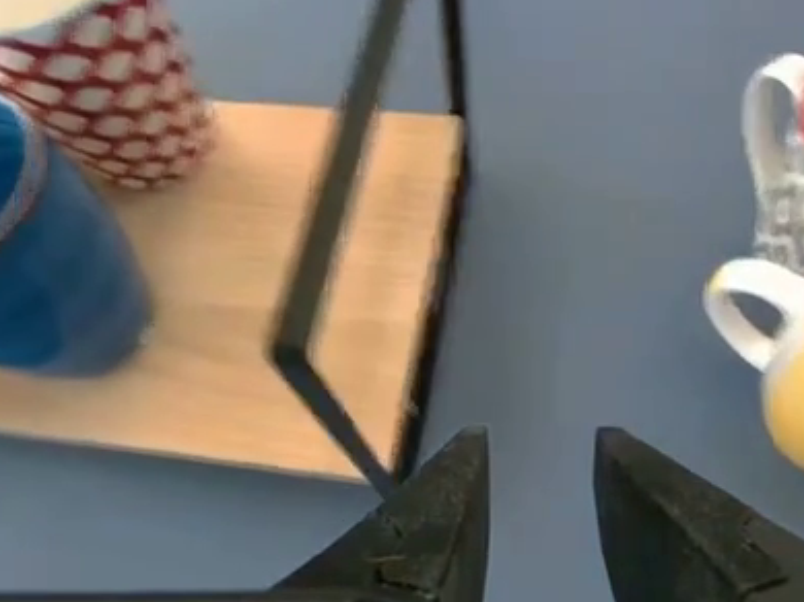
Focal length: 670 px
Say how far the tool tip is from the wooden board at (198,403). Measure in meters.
About 0.229 meters.
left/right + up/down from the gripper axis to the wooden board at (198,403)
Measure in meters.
The gripper should go 0.136 meters left and 0.072 meters down.
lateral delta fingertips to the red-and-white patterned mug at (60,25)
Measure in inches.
It's 6.7 inches left.
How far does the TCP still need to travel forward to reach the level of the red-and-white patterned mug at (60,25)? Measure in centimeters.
17.7 centimeters or so.
